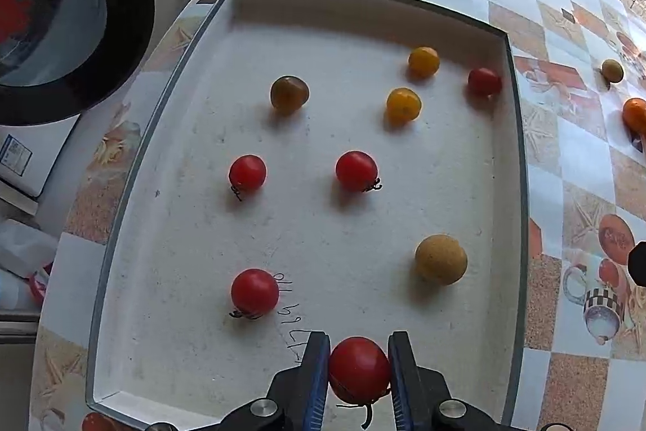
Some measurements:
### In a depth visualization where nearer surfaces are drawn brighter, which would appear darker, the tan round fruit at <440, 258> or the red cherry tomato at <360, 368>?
The tan round fruit

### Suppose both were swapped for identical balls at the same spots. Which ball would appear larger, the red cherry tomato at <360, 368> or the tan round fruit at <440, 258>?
The red cherry tomato

